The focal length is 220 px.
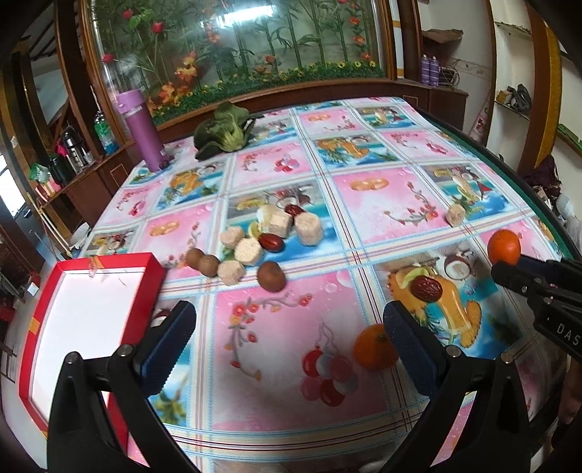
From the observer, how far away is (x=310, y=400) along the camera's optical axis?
0.123 meters

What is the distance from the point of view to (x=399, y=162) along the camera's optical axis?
30.2 cm

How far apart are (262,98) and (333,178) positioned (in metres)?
1.056

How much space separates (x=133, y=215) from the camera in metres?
0.336

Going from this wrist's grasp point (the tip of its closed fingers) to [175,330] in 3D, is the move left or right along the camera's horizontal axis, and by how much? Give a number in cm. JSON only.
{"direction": "left", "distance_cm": 5.0}

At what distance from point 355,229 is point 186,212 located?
9.08 inches

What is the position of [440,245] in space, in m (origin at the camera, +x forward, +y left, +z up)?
(0.191, -0.155, -0.006)

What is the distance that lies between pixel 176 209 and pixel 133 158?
1.264 metres

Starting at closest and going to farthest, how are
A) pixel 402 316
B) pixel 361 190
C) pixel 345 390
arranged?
pixel 402 316 < pixel 345 390 < pixel 361 190

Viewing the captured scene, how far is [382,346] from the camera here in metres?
0.118

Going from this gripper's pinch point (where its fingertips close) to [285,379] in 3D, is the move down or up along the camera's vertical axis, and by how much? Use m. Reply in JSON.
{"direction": "down", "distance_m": 0.064}

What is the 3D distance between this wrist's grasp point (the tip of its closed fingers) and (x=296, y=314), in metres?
0.050

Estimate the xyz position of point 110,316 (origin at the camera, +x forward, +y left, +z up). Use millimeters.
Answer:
(186, 204, -88)

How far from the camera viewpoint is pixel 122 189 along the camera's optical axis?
0.409 meters

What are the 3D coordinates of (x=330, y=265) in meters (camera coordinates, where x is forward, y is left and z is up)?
(0.201, -0.038, -0.023)

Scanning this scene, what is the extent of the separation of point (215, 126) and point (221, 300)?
33.1 cm

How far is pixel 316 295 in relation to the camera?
0.182 metres

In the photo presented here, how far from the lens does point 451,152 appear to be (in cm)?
31.5

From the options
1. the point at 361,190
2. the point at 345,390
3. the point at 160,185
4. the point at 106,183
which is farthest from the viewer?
the point at 106,183

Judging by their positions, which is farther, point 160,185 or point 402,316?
point 160,185

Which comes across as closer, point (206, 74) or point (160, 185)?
point (160, 185)

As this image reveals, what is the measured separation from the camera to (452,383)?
4.5cm

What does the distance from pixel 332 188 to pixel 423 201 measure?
0.119 meters

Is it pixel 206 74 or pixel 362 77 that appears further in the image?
pixel 362 77

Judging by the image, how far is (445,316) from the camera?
0.142 metres

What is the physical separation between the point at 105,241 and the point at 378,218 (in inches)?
16.66

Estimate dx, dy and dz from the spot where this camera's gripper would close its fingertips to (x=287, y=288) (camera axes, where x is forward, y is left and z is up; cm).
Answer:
(6.1, 0.0, -0.8)
